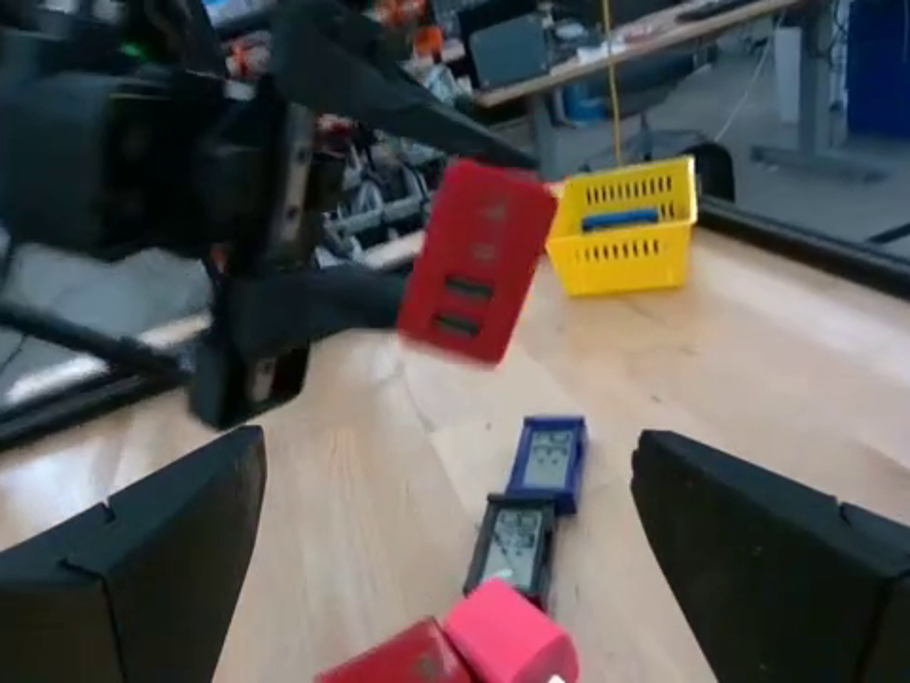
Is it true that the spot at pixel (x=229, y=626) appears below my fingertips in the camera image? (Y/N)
Y
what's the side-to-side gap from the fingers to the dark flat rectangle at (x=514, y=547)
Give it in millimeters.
right: 49 mm
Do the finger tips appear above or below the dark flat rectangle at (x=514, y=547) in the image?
above
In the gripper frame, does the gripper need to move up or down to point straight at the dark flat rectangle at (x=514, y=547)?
down
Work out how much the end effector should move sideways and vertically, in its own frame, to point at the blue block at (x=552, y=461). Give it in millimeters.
right: 78 mm, down: 116 mm
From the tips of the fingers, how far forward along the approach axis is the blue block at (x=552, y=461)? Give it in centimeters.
18.8 cm
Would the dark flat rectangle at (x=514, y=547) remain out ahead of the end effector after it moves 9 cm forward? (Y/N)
Y
